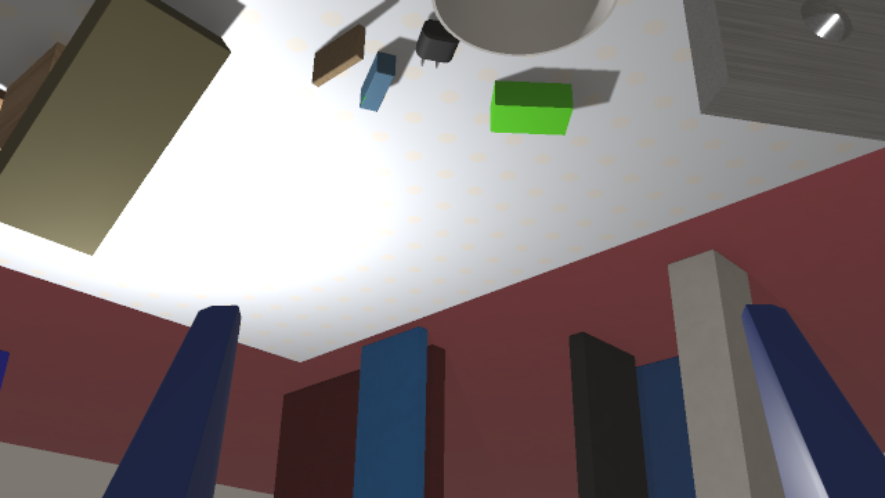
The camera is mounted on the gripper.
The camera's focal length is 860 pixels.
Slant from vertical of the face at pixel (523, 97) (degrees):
0 degrees
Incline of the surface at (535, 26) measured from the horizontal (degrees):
89 degrees
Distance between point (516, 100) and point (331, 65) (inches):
6.6 inches
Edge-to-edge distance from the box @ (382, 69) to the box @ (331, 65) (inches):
1.1 inches
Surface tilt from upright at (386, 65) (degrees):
1 degree
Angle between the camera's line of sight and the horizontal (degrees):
27 degrees
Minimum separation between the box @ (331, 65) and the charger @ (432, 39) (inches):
1.7 inches
